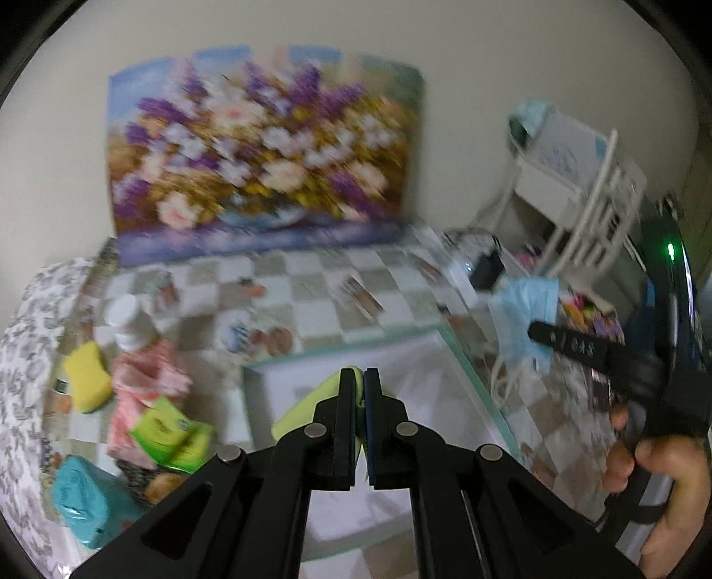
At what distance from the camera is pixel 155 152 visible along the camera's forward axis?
1.047 ft

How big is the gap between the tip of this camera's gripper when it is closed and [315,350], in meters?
0.21

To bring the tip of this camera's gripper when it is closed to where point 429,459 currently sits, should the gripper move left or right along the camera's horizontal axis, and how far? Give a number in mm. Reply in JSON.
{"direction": "right", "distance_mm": 20}

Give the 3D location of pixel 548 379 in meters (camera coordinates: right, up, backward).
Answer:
(0.353, -0.134, -0.393)

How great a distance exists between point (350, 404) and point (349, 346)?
0.843 feet

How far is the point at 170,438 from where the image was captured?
0.20 m

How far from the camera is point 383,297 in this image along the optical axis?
1.499 feet

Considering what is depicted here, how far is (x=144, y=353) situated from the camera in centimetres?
25.5

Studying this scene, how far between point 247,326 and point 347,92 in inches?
16.83

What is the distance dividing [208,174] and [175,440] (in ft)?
1.34

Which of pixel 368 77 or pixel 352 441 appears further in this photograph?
pixel 368 77

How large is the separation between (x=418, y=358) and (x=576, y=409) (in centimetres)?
33.8

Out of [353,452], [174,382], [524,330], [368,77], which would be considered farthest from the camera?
[368,77]

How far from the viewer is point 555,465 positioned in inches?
10.94

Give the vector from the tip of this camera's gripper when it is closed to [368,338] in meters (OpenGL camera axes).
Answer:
(0.020, -0.012, -0.265)

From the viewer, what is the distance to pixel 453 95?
43.7cm

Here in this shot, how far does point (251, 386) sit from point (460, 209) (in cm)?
65.2

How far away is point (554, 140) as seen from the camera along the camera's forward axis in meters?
0.41

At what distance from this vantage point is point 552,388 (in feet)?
1.24

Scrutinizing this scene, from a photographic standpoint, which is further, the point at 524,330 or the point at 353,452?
the point at 524,330

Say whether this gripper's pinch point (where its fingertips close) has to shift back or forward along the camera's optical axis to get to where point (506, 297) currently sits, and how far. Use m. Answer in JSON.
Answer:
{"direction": "forward", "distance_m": 0.100}

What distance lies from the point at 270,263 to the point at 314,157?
0.678 ft

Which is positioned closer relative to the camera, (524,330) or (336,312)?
(524,330)

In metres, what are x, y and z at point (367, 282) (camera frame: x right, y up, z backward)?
(0.022, 0.042, -0.474)

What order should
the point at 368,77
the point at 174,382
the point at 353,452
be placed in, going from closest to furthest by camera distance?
1. the point at 353,452
2. the point at 174,382
3. the point at 368,77

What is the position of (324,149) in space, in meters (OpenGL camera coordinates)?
(-0.054, 0.277, -0.425)

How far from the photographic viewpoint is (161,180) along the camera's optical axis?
35.2 cm
